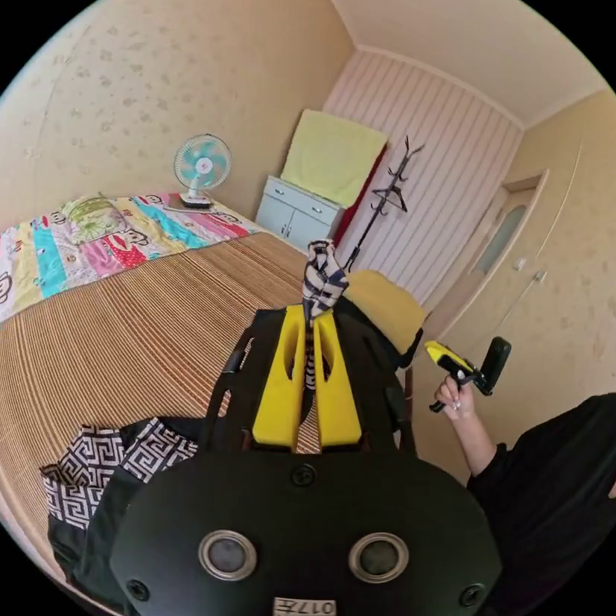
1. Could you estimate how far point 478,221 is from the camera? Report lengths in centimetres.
167.3 cm
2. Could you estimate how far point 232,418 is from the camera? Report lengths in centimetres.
6.4 cm
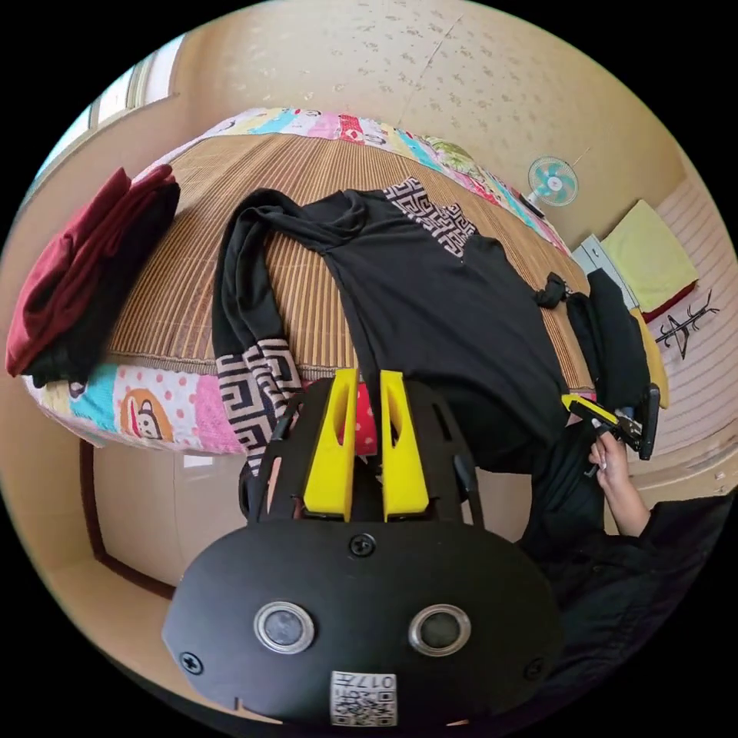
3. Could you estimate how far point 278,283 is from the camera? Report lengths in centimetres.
22.4 cm
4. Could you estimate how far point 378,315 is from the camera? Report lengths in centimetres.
23.8 cm
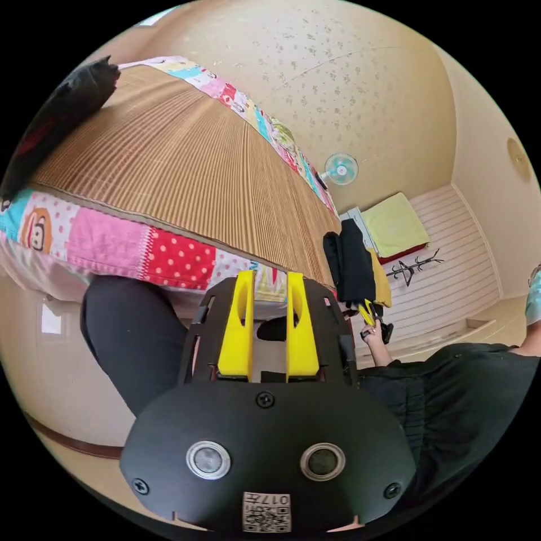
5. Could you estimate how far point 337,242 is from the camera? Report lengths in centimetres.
72.4 cm
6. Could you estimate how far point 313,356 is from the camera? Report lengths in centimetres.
6.7 cm
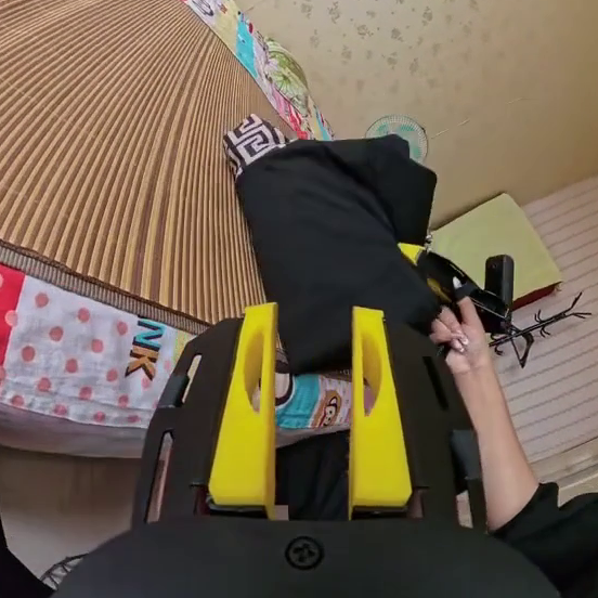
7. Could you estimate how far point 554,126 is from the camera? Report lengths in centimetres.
159.2 cm
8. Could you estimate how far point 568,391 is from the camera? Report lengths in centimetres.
171.9 cm
